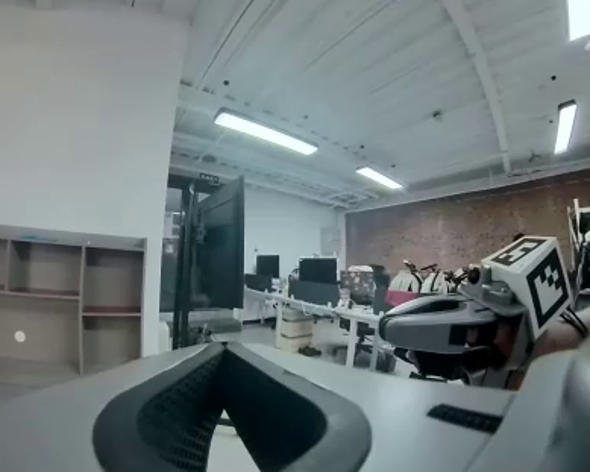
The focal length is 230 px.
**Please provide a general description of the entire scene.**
The photo shows an indoor workspace with a white ceiling, bright rectangular lights and several desks with monitors in the background. A pair of dark gripper fingers is in the foreground, and another device bearing a black-and-white square marker is on the right. A wooden shelving unit stands on the left, near a large dark screen.

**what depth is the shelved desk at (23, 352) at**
0.47 m.

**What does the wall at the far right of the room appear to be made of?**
The wall appears to be made of brick.

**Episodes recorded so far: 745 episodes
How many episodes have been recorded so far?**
745 episodes

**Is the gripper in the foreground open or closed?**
Closed, with the fingertips meeting.

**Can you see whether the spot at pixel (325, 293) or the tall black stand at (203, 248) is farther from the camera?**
The spot at pixel (325, 293).

